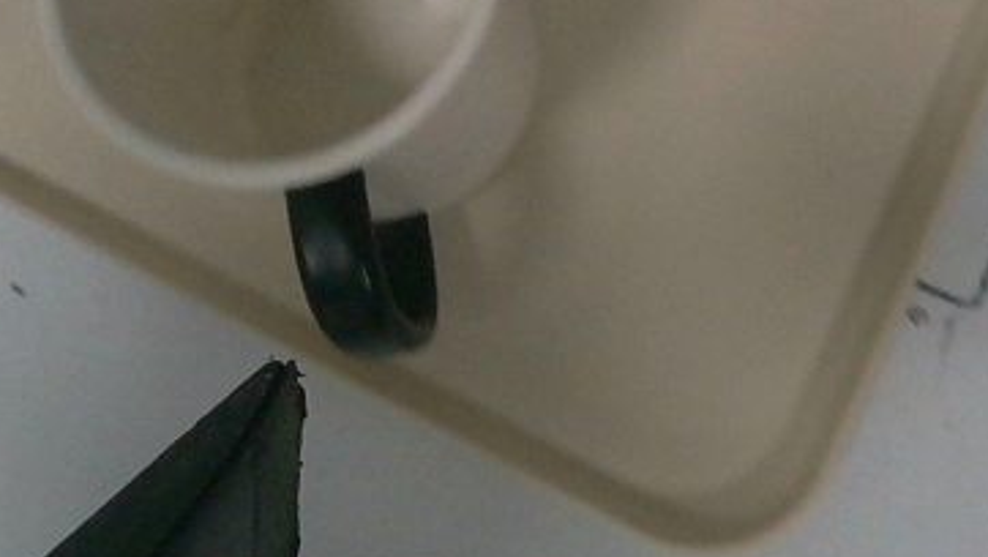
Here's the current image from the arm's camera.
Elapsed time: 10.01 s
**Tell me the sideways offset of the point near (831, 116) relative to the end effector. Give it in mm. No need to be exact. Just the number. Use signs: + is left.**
-50

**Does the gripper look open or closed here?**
It looks closed, as its dark parts come together at a single point.

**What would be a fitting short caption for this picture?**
Gripper approaching a mug on a tray

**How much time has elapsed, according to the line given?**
The elapsed time is 10.01 s.

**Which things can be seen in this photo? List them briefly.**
Mug, tray, dark pointed gripper tip, pale surface

